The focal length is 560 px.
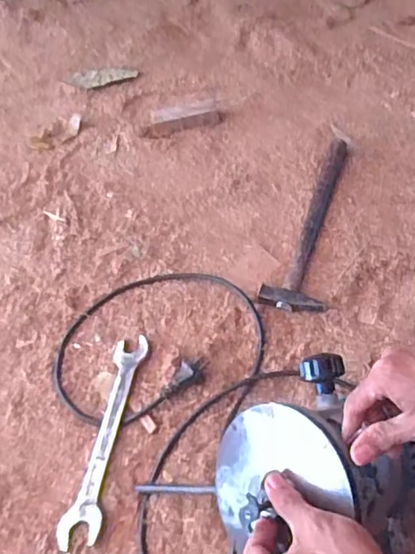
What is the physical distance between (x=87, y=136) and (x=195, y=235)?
30.3cm

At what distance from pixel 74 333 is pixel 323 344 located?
1.089 ft

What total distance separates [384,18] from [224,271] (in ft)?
2.16

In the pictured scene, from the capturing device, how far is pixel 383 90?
932mm

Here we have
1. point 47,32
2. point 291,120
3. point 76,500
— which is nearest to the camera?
point 76,500

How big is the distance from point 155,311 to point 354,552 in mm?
447

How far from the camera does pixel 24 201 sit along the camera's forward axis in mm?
936

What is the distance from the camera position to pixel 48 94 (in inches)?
42.91

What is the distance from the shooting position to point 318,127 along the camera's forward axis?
36.00 inches

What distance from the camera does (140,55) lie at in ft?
3.66

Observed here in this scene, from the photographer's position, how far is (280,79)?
0.99m

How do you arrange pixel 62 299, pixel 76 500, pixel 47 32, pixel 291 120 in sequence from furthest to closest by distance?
pixel 47 32 > pixel 291 120 > pixel 62 299 > pixel 76 500

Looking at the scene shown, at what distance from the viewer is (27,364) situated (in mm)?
787

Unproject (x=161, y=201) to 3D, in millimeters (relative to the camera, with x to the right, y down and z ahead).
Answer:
(-66, -121, 891)

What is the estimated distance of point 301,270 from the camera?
755 mm

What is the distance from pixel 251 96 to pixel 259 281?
15.59 inches

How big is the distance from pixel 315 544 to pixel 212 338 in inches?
13.91

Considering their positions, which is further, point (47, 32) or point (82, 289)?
point (47, 32)

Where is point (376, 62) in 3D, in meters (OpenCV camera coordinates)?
(0.313, -0.400, 0.974)

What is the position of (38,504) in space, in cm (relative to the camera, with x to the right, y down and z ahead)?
(-17.8, 24.7, 67.9)

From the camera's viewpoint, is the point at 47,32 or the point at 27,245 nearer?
the point at 27,245

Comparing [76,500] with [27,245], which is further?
[27,245]

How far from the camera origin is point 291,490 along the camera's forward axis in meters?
0.46
